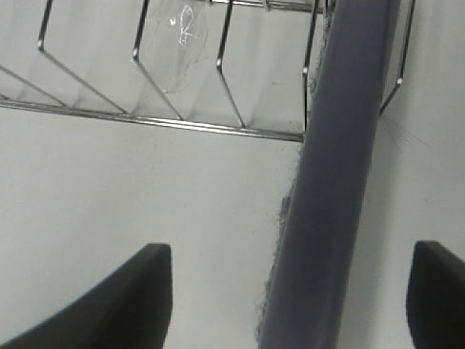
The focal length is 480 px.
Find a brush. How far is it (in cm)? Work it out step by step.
Location: (342, 131)
Opposite edges: (297, 171), (365, 184)
Span in the image = √((365 − 297)² + (184 − 171)²) = 69 px
Physical span ≈ 2.8 cm
Depth = focal length × physical span ÷ span in the image = 480 × 2.8 ÷ 69 = 19.5 cm
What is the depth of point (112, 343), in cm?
7.8
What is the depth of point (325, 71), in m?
0.211
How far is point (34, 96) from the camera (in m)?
0.312
